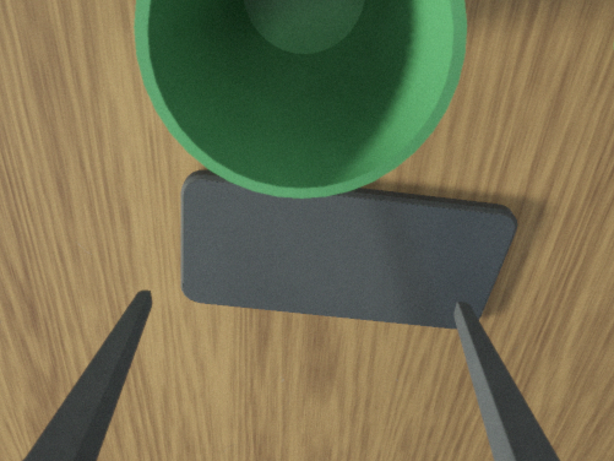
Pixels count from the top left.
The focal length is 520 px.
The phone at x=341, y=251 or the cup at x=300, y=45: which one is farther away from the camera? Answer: My answer is the phone.
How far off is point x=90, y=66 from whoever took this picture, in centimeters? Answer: Roughly 21.2 cm.
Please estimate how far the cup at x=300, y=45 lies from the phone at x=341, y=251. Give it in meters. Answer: Roughly 0.100 m.
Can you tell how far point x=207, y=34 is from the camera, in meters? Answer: It's roughly 0.155 m from the lens.
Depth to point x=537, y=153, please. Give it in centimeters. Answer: Looks like 23.4 cm.
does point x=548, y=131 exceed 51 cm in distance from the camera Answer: No.
